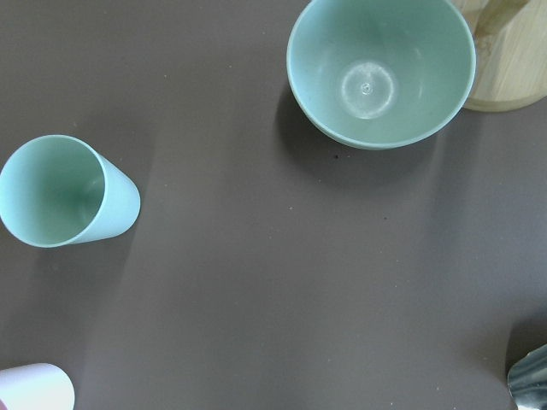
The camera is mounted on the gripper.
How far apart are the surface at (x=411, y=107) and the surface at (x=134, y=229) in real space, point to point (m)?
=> 0.254
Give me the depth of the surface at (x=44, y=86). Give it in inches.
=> 14.3
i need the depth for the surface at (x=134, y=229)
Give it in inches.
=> 13.4
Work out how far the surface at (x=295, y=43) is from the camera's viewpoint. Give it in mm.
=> 296
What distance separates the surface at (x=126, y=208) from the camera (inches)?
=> 12.1
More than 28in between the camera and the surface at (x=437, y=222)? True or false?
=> False
